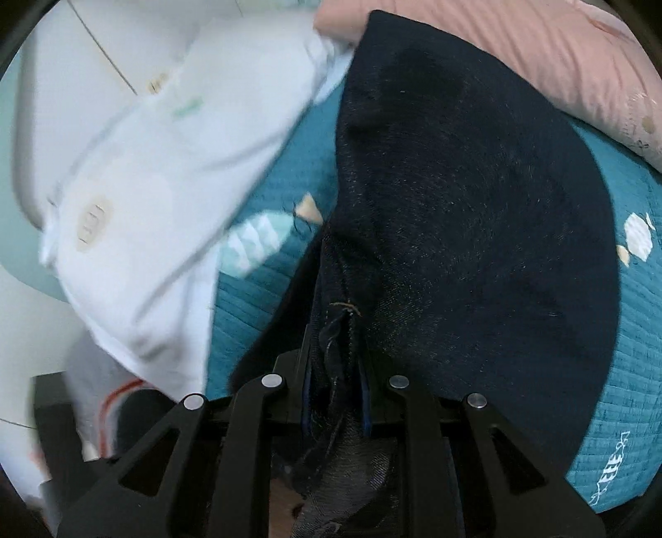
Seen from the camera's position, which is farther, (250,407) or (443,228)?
(443,228)

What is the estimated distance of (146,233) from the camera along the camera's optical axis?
195mm

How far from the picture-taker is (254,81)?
0.247 m

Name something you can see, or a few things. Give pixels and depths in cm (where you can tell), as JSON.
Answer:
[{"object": "pink pillow", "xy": [538, 57]}, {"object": "jeans", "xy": [467, 215]}, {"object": "teal quilt", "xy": [272, 298], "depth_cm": 20.1}]

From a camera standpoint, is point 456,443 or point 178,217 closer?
point 456,443

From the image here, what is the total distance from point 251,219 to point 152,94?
0.343 m

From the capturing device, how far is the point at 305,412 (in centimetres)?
7.1

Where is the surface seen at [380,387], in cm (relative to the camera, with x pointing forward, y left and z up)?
(8.2, -1.7, -4.2)

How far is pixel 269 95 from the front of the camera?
0.826 feet

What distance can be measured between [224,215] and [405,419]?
0.226 metres

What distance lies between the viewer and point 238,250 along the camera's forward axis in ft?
0.739

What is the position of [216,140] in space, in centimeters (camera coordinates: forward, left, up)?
(22.5, 12.1, 13.6)

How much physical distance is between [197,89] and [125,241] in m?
0.228

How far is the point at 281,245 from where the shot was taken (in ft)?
0.705

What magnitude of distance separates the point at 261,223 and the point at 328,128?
141 mm

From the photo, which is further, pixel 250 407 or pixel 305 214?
pixel 305 214

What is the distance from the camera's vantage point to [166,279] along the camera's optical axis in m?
0.199

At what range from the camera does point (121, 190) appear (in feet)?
0.646
